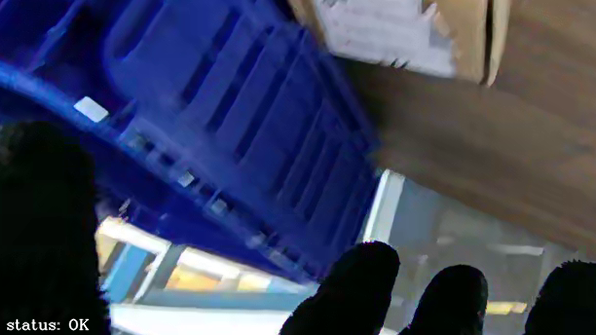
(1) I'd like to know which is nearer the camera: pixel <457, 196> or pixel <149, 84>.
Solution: Looks like pixel <149, 84>.
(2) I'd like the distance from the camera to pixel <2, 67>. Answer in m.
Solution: Around 0.201 m.
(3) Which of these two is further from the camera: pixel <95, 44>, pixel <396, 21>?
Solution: Pixel <396, 21> is more distant.
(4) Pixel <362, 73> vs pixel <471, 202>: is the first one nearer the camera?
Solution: Yes
